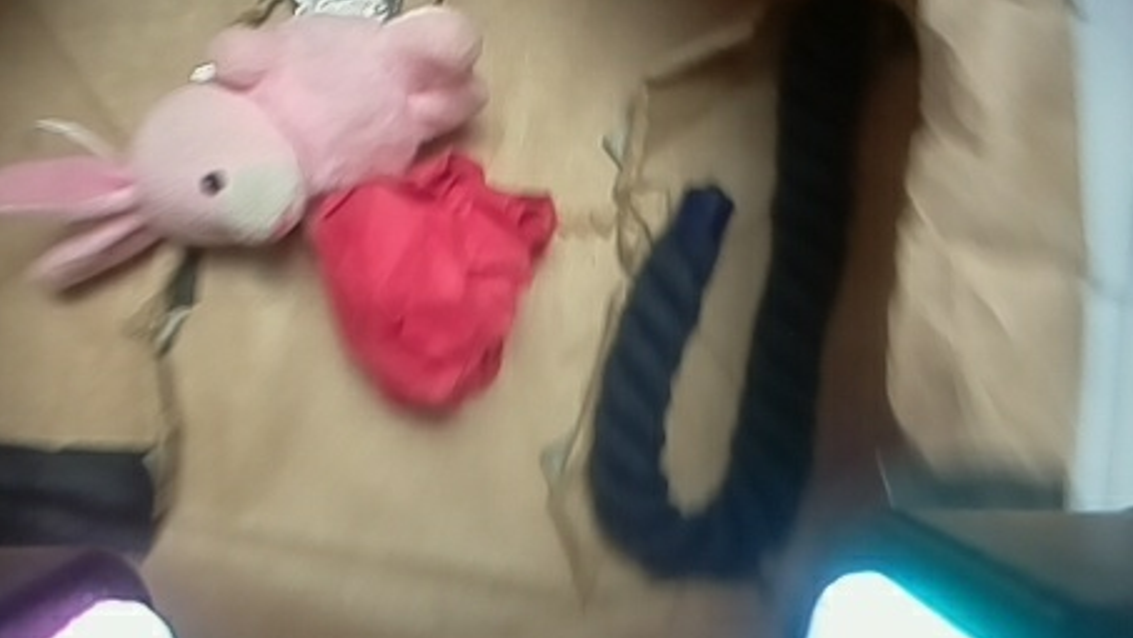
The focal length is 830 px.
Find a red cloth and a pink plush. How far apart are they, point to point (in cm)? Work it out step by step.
Red cloth: at (428, 256), depth ≈ 17.7 cm
Pink plush: at (311, 106), depth ≈ 18.3 cm
Difference across the image ≈ 4.3 cm
Depth difference = 18.3 - 17.7 = 0.6 cm
Total distance = √(difference across the image² + depth difference²) = √(4.3² + 0.6²) = 4.3 cm
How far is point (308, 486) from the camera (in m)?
0.207
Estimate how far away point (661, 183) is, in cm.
21.2
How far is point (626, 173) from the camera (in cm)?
21.4
